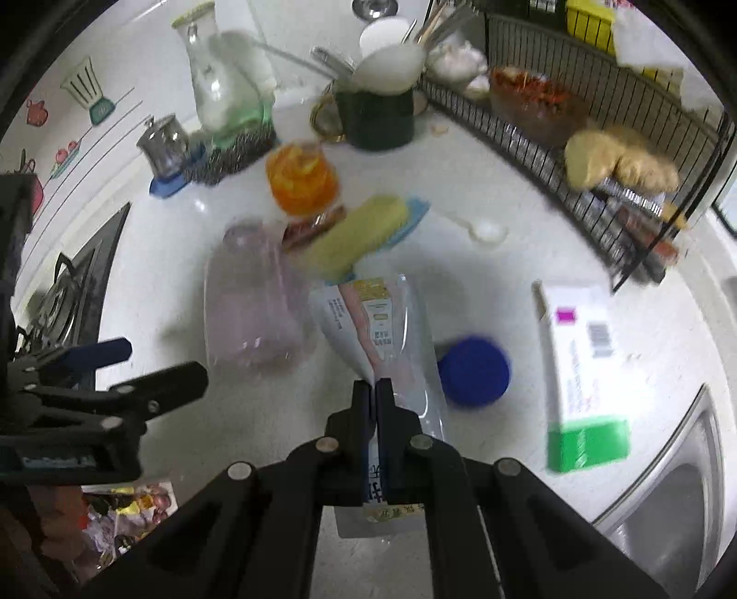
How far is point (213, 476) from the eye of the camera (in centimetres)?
18.1

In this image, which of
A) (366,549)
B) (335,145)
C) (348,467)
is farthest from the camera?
(335,145)

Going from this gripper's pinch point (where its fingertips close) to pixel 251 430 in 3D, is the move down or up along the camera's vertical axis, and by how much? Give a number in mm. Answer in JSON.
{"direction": "down", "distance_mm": 55}

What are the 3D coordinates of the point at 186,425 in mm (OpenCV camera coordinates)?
(-176, 102, 203)

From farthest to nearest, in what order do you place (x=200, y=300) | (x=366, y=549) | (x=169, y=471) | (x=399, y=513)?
(x=200, y=300) → (x=169, y=471) → (x=366, y=549) → (x=399, y=513)

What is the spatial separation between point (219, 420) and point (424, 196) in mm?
289

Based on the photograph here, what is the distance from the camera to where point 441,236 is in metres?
0.24

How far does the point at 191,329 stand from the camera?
24.3 cm

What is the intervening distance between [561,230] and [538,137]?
0.11 m

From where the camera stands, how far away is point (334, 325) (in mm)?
124

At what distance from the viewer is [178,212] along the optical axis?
345mm

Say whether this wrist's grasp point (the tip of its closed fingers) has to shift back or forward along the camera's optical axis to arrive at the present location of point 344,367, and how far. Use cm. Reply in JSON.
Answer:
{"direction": "forward", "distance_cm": 7.5}

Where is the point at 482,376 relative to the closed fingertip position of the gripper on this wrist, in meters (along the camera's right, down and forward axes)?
(0.069, 0.002, 0.036)

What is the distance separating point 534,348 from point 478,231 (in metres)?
0.12

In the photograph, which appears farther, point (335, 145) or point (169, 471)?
point (335, 145)

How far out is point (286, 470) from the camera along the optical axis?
0.07 meters

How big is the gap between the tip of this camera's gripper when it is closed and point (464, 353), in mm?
74

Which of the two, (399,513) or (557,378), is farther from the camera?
(557,378)

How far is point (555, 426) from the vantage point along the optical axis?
0.519ft

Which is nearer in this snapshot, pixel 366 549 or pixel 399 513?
pixel 399 513

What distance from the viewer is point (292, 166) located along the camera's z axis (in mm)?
220

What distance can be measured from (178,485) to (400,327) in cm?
25.9

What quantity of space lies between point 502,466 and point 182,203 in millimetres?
516

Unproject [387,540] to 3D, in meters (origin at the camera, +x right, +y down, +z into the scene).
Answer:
(0.010, 0.155, 0.145)

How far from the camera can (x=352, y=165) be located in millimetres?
303

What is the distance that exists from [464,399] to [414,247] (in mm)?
138

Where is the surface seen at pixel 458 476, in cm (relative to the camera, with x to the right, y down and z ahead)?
(2.2, 4.2, 6.2)
